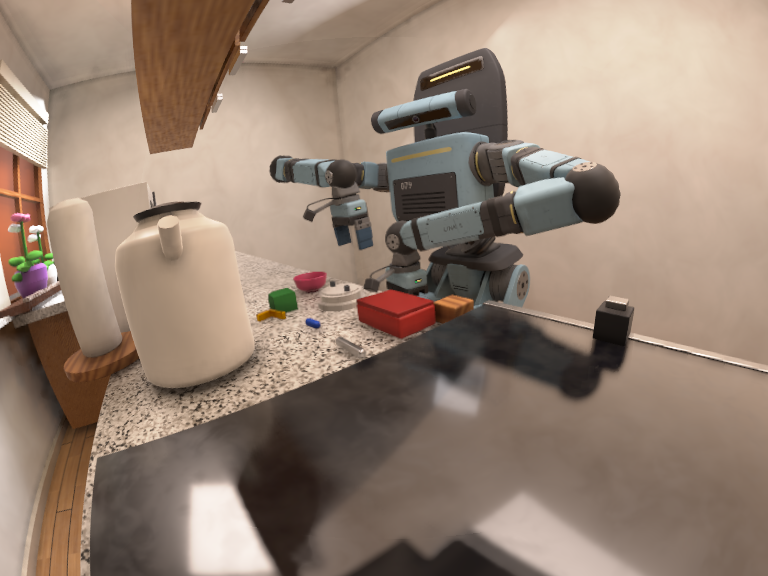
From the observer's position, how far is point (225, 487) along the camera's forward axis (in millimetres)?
177

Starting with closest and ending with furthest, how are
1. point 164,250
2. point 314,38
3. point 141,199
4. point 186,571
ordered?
point 186,571, point 164,250, point 141,199, point 314,38

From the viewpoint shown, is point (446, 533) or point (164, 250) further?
point (164, 250)

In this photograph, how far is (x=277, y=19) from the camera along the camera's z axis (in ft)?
6.710

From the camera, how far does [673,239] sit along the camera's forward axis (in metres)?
1.319

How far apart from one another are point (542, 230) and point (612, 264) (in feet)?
5.616

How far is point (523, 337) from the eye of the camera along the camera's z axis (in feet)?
1.184

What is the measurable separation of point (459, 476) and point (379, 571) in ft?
0.275

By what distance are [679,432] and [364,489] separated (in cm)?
24.5

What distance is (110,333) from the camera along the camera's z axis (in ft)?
1.425

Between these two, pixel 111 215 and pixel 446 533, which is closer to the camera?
pixel 446 533

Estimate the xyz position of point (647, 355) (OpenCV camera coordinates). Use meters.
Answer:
(0.292, 0.075, 0.265)

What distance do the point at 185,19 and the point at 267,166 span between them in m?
2.988

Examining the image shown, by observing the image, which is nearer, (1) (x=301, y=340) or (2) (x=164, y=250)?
(2) (x=164, y=250)

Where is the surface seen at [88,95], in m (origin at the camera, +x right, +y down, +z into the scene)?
(-2.958, -1.927, 1.786)

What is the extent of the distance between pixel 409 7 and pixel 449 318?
3.067 m

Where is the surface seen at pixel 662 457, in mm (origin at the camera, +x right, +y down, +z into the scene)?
(197, 120, 142)

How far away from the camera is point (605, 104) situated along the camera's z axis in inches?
55.61

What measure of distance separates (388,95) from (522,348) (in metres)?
3.260

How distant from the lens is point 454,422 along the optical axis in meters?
0.236

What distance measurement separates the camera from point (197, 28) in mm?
500

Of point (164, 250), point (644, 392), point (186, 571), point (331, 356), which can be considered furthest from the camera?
point (331, 356)

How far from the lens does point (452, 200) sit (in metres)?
0.909
